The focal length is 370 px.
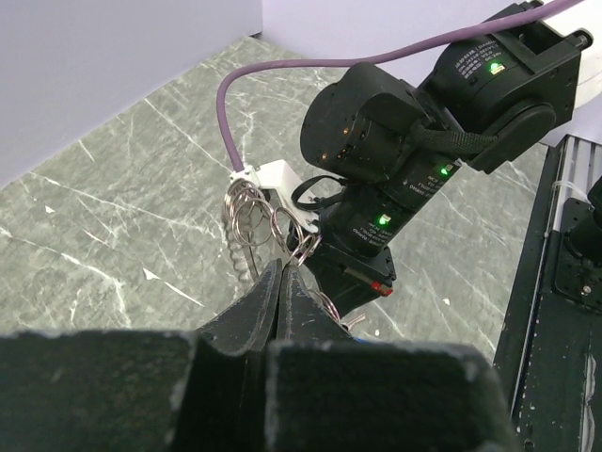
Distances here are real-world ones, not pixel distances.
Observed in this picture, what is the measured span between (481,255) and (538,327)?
115 mm

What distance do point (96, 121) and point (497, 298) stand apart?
69.6 centimetres

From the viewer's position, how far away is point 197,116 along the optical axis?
67.7 centimetres

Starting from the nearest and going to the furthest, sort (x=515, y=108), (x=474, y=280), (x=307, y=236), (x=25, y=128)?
1. (x=515, y=108)
2. (x=307, y=236)
3. (x=474, y=280)
4. (x=25, y=128)

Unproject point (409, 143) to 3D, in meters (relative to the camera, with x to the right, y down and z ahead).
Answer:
(0.073, -0.056, 0.245)

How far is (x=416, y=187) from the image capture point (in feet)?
0.891

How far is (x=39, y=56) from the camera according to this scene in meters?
0.516

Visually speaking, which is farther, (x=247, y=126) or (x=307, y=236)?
(x=247, y=126)

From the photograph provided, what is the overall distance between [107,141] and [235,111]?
0.754 ft

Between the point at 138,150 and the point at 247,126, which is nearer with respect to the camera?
the point at 138,150

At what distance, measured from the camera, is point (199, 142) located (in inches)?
24.96

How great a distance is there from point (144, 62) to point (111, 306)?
1.525ft

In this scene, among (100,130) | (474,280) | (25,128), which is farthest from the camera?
(100,130)

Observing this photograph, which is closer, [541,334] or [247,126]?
[541,334]

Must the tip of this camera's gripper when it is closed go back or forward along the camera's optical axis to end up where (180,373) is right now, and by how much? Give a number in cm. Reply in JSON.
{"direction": "back", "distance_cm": 11.5}

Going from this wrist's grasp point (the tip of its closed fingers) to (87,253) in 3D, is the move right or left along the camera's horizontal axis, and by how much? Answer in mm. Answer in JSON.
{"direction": "left", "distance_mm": 277}

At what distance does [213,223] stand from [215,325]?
1.506 feet

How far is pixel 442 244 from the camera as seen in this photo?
53.4 centimetres

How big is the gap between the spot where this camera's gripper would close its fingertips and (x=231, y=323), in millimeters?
65

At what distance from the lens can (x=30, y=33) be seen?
0.494 meters

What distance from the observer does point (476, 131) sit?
236 mm

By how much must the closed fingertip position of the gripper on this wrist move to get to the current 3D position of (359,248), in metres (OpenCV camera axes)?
(0.056, -0.001, 0.158)

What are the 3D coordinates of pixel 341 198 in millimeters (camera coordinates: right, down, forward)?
(35, -25, 310)

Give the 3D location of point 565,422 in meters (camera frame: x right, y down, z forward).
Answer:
(0.288, 0.210, 0.395)

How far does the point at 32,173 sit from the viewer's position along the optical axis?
567 mm

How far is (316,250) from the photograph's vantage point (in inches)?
11.96

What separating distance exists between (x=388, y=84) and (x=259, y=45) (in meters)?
0.725
